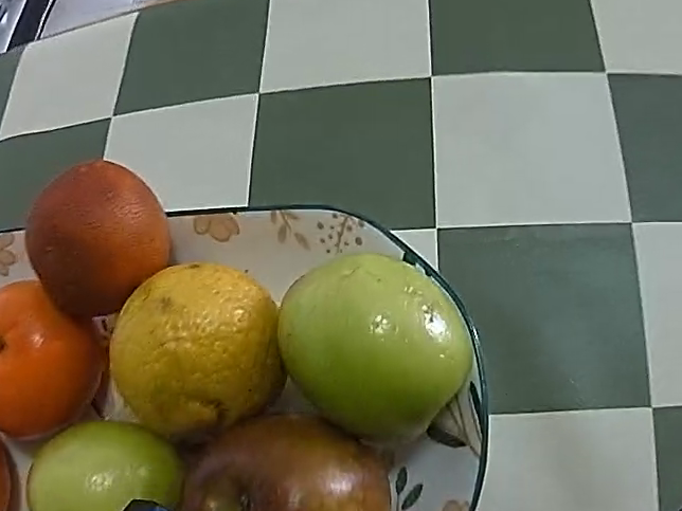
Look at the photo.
teleop here, will the green fruit at (373, 342) fit between the pads at 11 centimeters open? Answer: yes
Estimate the real-world distance between the dark red apple at (285, 499) and the oval patterned plate at (432, 471). No need to be exact. Answer: roughly 6 centimeters
The dark red apple at (285, 499) is how far from the camera? No need to be exact. Answer: roughly 17 centimeters
Now determine: the green fruit at (373, 342) or the oval patterned plate at (432, 471), which is farther from the camera? Answer: the oval patterned plate
